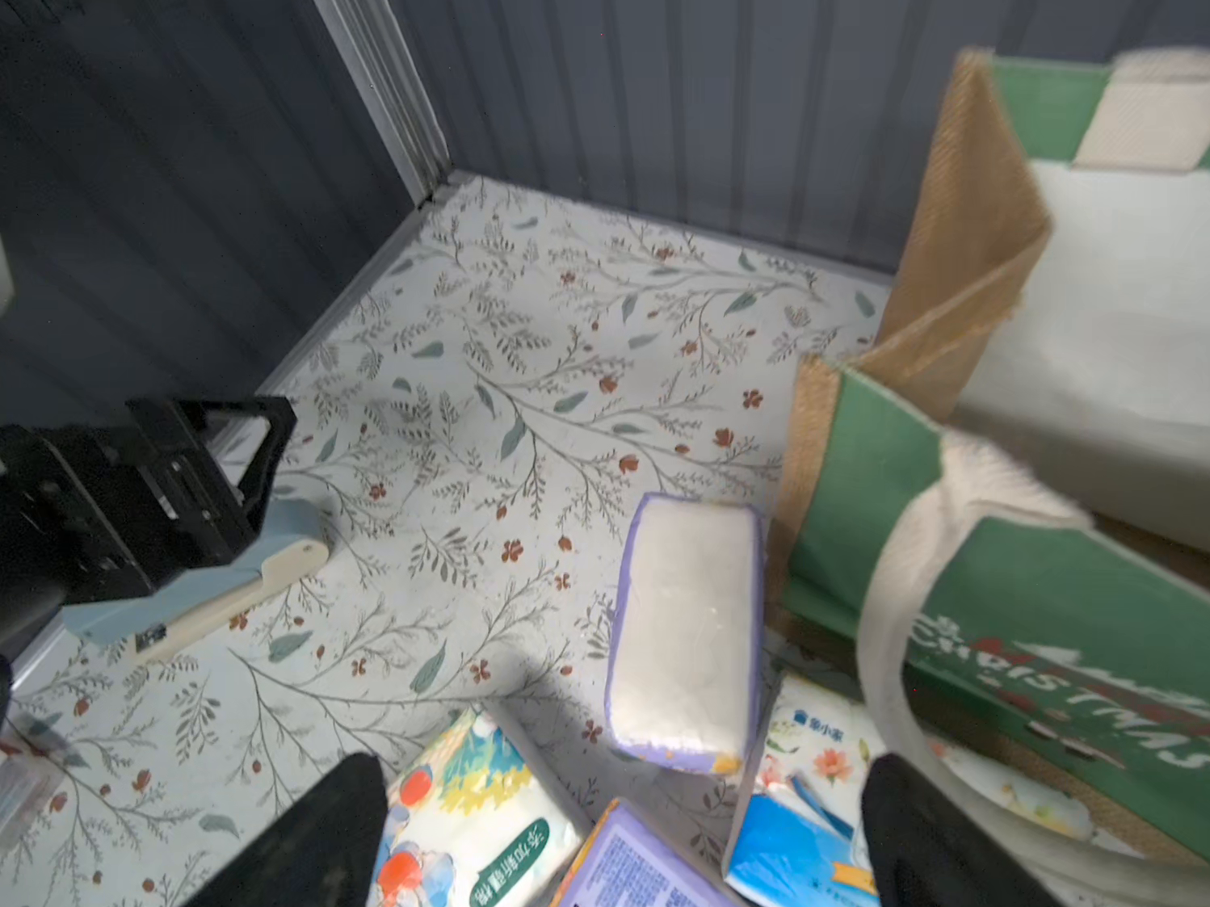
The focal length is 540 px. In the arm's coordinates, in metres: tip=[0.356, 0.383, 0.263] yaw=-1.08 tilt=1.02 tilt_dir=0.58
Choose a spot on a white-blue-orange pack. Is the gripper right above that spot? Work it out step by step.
White-blue-orange pack: at (802, 804)
Going straight down, the gripper lands at: (690, 822)
Error right in the picture ≈ 0.053 m
Error up in the picture ≈ 0.006 m
Picture right, in the arm's axes = (cos(yaw), sin(yaw)) = (cos(-1.08), sin(-1.08)) = (0.471, -0.882)
Picture up, in the arm's axes = (-sin(yaw), cos(yaw)) = (0.882, 0.471)
Move = error right · picture right + error up · picture up = 0.053 · (0.471, -0.882) + 0.006 · (0.882, 0.471) = (0.030, -0.044) m
New position = tip + move = (0.356, 0.383) + (0.030, -0.044) = (0.386, 0.339) m
Length of the move = √(0.030² + (-0.044)²) = 0.053 m
Lined up (within 0.02 m)? 0.053 ≥ 0.02, so no
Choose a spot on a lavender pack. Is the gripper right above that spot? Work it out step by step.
Lavender pack: at (686, 621)
Going straight down, the gripper lands at: (690, 822)
Error right in the picture ≈ 0.007 m
Error up in the picture ≈ 0.063 m
Picture right, in the arm's axes = (cos(yaw), sin(yaw)) = (cos(-1.08), sin(-1.08)) = (0.471, -0.882)
Picture up, in the arm's axes = (-sin(yaw), cos(yaw)) = (0.882, 0.471)
Move = error right · picture right + error up · picture up = 0.007 · (0.471, -0.882) + 0.063 · (0.882, 0.471) = (0.059, 0.023) m
New position = tip + move = (0.356, 0.383) + (0.059, 0.023) = (0.415, 0.406) m
Length of the move = √(0.059² + 0.023²) = 0.063 m
Lined up (within 0.02 m)? 0.063 ≥ 0.02, so no
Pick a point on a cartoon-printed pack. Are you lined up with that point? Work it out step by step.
Cartoon-printed pack: at (466, 837)
Going straight down, the gripper lands at: (690, 822)
Error right in the picture ≈ -0.106 m
Error up in the picture ≈ -0.008 m
Picture right, in the arm's axes = (cos(yaw), sin(yaw)) = (cos(-1.08), sin(-1.08)) = (0.471, -0.882)
Picture up, in the arm's axes = (-sin(yaw), cos(yaw)) = (0.882, 0.471)
Move = error right · picture right + error up · picture up = -0.106 · (0.471, -0.882) + (-0.008) · (0.882, 0.471) = (-0.057, 0.090) m
New position = tip + move = (0.356, 0.383) + (-0.057, 0.090) = (0.299, 0.473) m
Length of the move = √((-0.057)² + 0.090²) = 0.107 m
Lined up (within 0.02 m)? 0.107 ≥ 0.02, so no
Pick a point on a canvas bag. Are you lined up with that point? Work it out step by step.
Canvas bag: at (1137, 638)
Going straight down, the gripper lands at: (690, 822)
Error right in the picture ≈ 0.128 m
Error up in the picture ≈ 0.037 m
Picture right, in the arm's axes = (cos(yaw), sin(yaw)) = (cos(-1.08), sin(-1.08)) = (0.471, -0.882)
Picture up, in the arm's axes = (-sin(yaw), cos(yaw)) = (0.882, 0.471)
Move = error right · picture right + error up · picture up = 0.128 · (0.471, -0.882) + 0.037 · (0.882, 0.471) = (0.093, -0.095) m
New position = tip + move = (0.356, 0.383) + (0.093, -0.095) = (0.449, 0.288) m
Length of the move = √(0.093² + (-0.095)²) = 0.133 m
Lined up (within 0.02 m)? 0.133 ≥ 0.02, so no
